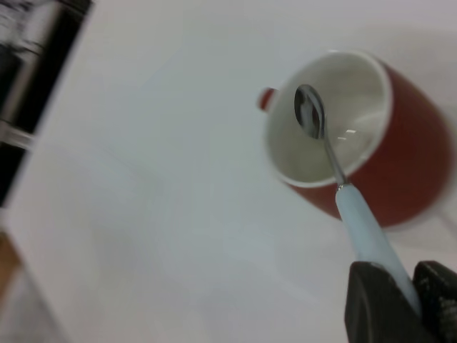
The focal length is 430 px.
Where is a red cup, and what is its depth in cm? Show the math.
Position in the image: (389, 136)
Edges: (306, 198), (404, 77)
Apparent size = sqrt((404 - 306)**2 + (198 - 77)**2) = 156 px
Physical size ~ 7.9 cm
Distance from the camera = focal length * physical size / apparent size = 430 * 7.9 / 156 = 21.8 cm
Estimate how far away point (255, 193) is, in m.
0.357
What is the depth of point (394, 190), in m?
0.223
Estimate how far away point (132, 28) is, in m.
0.577
